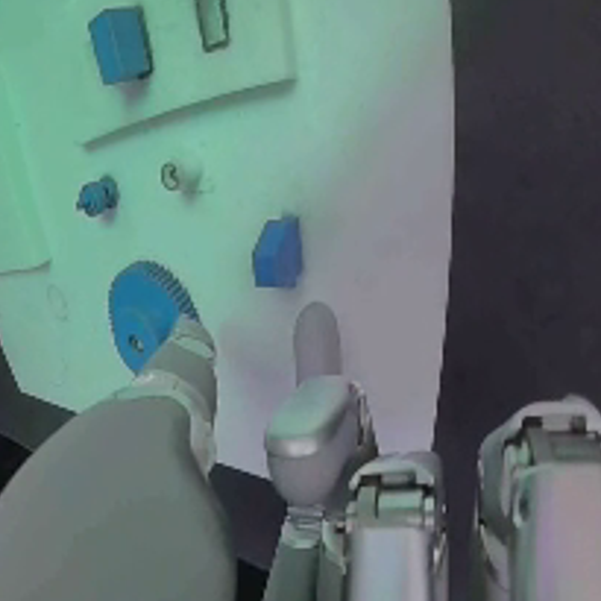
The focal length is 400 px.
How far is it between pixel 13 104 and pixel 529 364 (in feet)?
0.918

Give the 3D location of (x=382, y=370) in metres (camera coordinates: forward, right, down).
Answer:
(0.165, 0.034, 0.023)

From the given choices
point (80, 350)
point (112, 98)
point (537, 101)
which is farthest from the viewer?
point (80, 350)

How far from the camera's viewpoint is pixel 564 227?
0.123 metres

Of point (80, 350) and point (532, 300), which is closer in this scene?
point (532, 300)

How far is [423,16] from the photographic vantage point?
0.384 feet

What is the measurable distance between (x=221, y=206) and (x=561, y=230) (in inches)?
5.09

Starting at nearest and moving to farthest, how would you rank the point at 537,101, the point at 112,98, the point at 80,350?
the point at 537,101, the point at 112,98, the point at 80,350

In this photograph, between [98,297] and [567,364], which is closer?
[567,364]

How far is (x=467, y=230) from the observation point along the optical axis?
0.446ft

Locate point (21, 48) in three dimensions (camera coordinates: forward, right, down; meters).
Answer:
(0.174, -0.143, -0.120)

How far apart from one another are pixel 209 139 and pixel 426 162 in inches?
3.29

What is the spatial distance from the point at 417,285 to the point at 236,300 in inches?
3.16

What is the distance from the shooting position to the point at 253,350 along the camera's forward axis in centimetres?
18.7

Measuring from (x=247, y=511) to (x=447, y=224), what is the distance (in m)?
0.184

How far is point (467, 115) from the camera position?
124 mm

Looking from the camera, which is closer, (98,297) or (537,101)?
(537,101)

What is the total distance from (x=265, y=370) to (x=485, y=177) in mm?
117

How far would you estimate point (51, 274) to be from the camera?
0.750 feet

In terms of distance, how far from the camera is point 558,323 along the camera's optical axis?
0.435ft

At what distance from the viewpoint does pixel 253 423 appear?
20.4cm

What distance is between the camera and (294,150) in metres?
0.148

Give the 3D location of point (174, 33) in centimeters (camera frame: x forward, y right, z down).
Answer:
(14.1, -4.5, -8.5)
